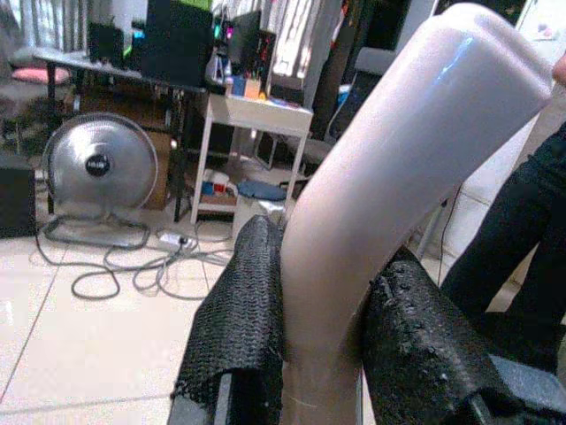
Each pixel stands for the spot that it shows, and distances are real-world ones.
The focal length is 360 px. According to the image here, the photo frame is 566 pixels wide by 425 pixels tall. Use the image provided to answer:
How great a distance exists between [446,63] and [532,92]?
0.015 m

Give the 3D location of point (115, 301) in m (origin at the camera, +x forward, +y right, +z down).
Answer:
(1.130, -0.530, 0.291)

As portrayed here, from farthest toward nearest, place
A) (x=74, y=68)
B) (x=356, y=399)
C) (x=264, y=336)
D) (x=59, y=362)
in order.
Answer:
(x=74, y=68) → (x=59, y=362) → (x=356, y=399) → (x=264, y=336)

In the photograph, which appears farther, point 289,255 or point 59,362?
point 59,362

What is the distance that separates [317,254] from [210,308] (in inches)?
0.84

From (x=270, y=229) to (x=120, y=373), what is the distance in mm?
1009

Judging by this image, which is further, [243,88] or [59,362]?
[243,88]

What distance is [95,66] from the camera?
138.7cm

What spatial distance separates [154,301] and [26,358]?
362 mm

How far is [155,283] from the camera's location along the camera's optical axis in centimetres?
125.5

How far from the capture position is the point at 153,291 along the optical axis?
121.3cm

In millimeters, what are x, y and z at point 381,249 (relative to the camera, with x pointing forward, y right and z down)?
(66, 18, 7)

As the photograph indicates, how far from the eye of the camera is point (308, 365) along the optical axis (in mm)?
75

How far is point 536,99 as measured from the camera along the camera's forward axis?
6.1cm

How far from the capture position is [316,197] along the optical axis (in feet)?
0.223

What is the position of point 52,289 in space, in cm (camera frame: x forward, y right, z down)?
(111.3, -71.8, 24.8)

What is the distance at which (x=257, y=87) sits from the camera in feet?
5.290

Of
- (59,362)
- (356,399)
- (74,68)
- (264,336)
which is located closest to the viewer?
(264,336)

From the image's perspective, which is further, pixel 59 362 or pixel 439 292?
pixel 59 362

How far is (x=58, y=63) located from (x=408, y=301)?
5.323 ft

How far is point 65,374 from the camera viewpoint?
0.872 m

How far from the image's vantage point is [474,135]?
61 mm

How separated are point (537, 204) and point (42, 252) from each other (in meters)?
1.603
